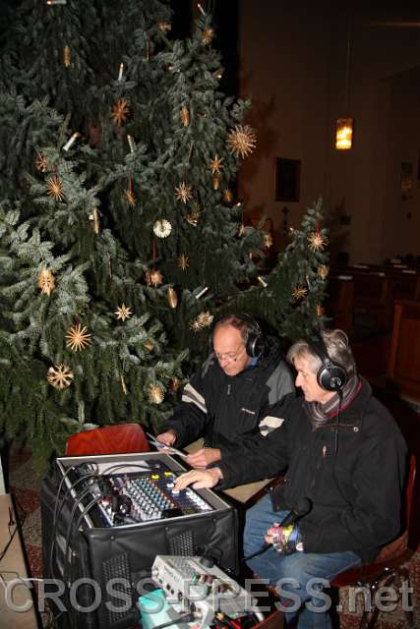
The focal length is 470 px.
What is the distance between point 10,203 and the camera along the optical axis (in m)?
2.85

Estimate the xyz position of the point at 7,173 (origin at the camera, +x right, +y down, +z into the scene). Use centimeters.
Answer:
(-137, -96, 320)

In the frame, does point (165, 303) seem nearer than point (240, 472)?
No

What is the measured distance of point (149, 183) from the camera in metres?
3.19

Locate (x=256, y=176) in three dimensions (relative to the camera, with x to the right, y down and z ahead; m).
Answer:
(1.02, -3.06, 10.47)

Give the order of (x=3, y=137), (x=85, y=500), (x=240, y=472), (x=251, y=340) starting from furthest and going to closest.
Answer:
(x=3, y=137) → (x=251, y=340) → (x=240, y=472) → (x=85, y=500)

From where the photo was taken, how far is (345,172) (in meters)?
12.1

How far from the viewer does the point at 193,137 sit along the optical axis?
316 centimetres

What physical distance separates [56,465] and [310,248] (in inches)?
99.0

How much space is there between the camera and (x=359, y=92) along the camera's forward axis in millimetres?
11680

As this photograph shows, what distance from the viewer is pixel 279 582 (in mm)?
1795

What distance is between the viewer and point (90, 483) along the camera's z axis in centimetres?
155

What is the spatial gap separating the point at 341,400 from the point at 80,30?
2.99 m

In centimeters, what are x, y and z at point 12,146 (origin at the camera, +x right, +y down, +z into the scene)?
(-126, -107, 302)

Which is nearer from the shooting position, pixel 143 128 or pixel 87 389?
pixel 87 389

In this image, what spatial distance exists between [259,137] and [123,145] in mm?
7824

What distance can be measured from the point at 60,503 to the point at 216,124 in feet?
8.64

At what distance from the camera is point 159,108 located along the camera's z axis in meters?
3.26

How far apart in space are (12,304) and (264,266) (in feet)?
23.0

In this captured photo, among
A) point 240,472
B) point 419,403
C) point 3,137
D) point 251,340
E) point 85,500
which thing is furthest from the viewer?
point 419,403

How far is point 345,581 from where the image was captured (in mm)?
1809

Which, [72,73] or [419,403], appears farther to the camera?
[419,403]

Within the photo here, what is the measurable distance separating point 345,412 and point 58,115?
2.56 metres
